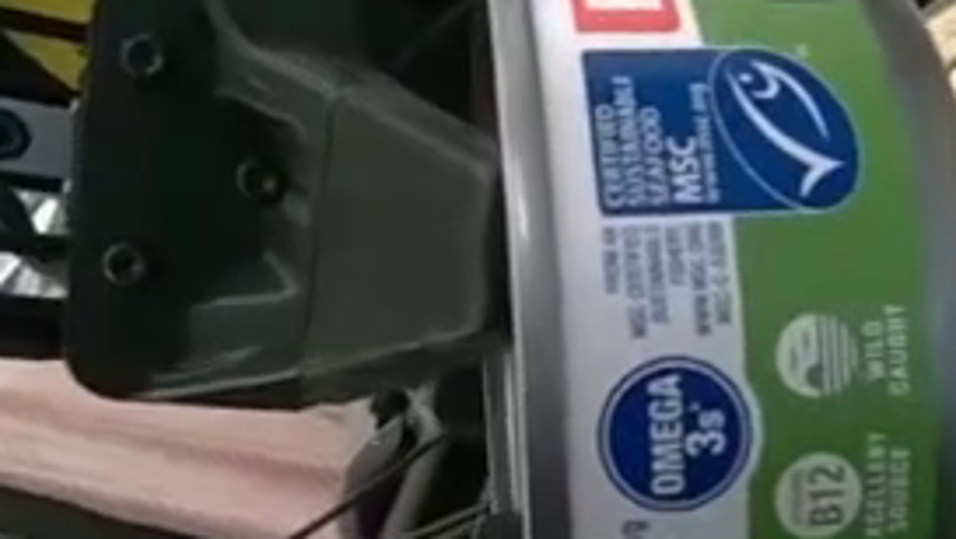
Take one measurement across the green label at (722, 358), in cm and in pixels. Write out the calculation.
Actual size ≈ 2.8 cm
Edges: (561, 370), (928, 345)
Size in pixels = sqrt((928 - 561)^2 + (370 - 345)^2) = 368 px
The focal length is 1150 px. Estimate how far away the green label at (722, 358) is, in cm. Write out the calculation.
Distance = focal length * actual size / size in pixels = 1150 * 2.8 / 368 = 8.8 cm
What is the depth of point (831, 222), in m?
0.09
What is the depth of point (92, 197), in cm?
13.5
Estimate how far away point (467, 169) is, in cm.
9.4
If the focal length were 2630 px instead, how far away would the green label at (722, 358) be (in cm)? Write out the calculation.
Distance = focal length * actual size / size in pixels = 2630 * 2.8 / 368 = 20.0 cm
